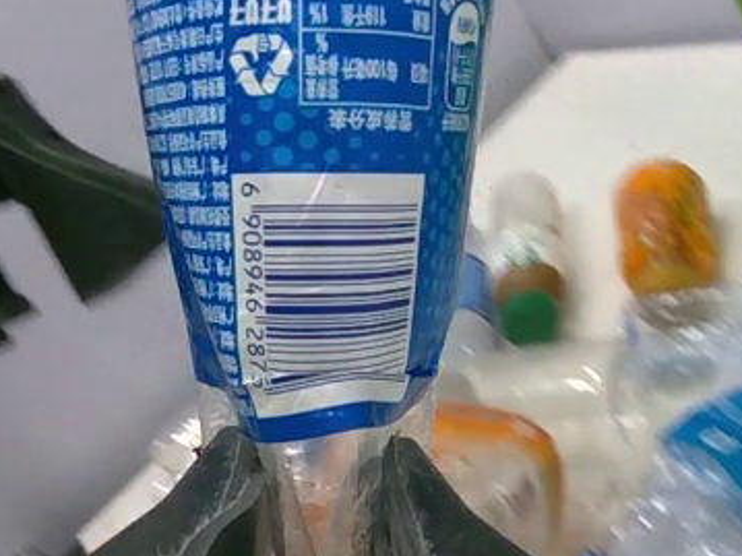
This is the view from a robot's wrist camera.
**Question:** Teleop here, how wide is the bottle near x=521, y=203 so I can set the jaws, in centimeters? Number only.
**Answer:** 4.9

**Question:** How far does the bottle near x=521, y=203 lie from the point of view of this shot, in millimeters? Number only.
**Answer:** 698

